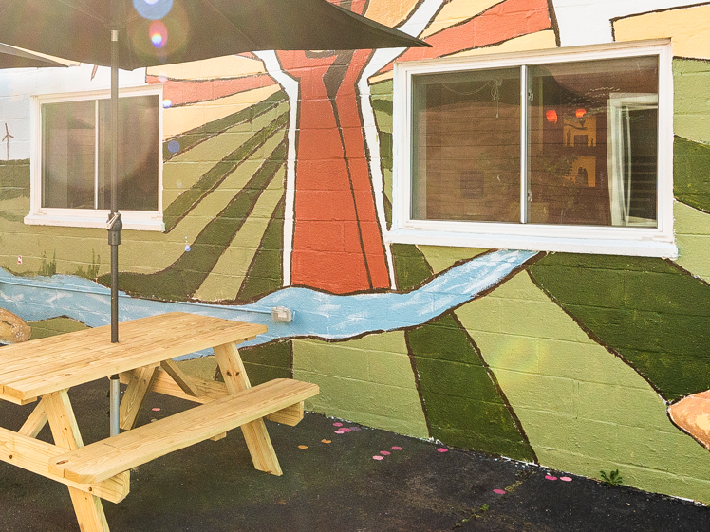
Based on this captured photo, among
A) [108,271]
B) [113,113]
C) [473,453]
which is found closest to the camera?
[113,113]

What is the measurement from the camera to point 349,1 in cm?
503

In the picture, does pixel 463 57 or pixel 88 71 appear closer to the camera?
pixel 463 57

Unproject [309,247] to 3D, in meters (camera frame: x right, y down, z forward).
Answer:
(-0.32, -0.12, 5.25)

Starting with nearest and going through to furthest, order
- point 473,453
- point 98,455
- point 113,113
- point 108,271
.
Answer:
point 98,455 → point 113,113 → point 473,453 → point 108,271

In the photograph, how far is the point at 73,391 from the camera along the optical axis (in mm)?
5794

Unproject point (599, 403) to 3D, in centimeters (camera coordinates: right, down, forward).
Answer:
(119, 69, 462)

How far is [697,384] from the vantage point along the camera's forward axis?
4.41m

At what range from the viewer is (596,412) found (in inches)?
182

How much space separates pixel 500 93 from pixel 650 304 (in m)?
1.35

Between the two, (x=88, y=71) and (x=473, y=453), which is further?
(x=88, y=71)

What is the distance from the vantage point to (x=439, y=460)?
4.82 metres

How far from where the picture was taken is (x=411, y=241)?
4.95 m

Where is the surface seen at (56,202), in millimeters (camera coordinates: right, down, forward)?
(-2511, -533, 6480)

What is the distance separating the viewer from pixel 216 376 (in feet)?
18.5

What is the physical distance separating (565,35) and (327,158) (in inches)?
58.8

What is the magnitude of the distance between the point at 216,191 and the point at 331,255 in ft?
3.27

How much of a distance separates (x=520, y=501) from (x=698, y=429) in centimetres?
91

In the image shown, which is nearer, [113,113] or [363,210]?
[113,113]

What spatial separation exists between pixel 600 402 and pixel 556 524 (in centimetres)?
78

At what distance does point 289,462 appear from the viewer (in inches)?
184

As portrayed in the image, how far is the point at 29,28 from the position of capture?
168 inches

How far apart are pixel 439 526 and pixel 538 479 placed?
877 mm
